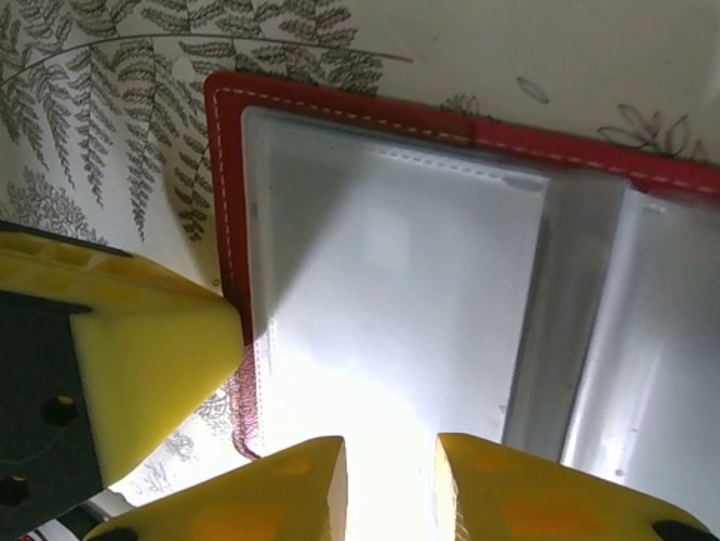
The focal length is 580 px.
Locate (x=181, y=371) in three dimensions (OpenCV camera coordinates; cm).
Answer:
(-3.7, 2.1, 12.3)

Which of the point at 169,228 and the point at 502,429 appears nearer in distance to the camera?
the point at 502,429

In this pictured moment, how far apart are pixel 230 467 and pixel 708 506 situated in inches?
5.49

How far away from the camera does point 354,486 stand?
14.6cm

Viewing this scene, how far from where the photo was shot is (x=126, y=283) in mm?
125

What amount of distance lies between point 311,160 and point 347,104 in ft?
0.042

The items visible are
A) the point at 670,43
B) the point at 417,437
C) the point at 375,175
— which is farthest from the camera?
the point at 417,437

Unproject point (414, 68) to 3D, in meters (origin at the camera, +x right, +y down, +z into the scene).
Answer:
(0.009, -0.033, 0.094)

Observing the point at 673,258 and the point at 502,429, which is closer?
the point at 673,258

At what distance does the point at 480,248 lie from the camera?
0.311 ft

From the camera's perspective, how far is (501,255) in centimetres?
9.3

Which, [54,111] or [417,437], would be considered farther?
[54,111]

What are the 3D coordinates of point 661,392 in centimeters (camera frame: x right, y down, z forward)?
(4.6, 1.8, 8.6)

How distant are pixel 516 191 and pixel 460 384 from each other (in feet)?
0.131

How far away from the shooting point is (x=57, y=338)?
0.343 ft

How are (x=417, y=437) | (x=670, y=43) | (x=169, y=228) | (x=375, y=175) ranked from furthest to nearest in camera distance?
1. (x=169, y=228)
2. (x=417, y=437)
3. (x=375, y=175)
4. (x=670, y=43)

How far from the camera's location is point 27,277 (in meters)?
0.116

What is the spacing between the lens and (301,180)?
11.2 cm

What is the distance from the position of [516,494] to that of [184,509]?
40mm

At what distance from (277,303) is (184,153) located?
4.2 centimetres

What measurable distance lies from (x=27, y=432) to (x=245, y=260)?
52 millimetres

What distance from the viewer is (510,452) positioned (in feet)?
0.270

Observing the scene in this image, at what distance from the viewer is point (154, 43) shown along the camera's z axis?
0.127 meters
